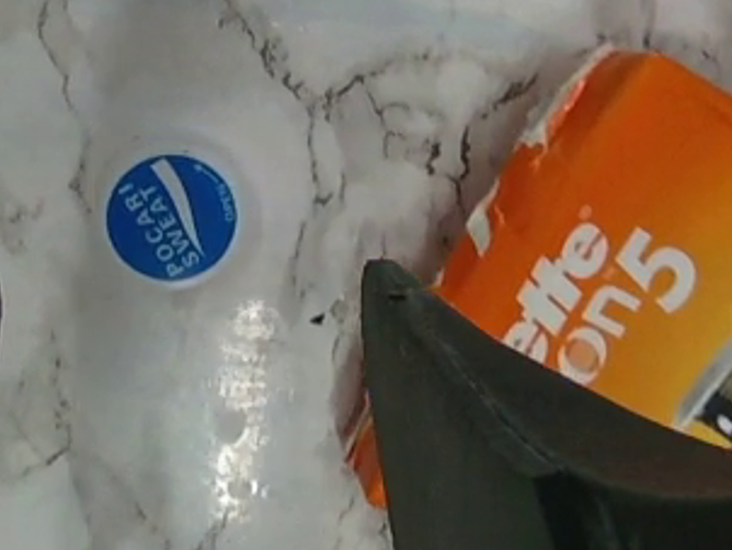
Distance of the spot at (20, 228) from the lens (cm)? 18.5 centimeters, roughly.
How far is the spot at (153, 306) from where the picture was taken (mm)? That's 196 millimeters.
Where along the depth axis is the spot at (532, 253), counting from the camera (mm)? Approximately 184 millimeters.
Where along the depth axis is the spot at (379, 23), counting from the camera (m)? That's 0.187 meters.
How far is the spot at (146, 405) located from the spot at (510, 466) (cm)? I get 13.7 centimeters.
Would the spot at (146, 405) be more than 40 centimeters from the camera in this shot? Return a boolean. false
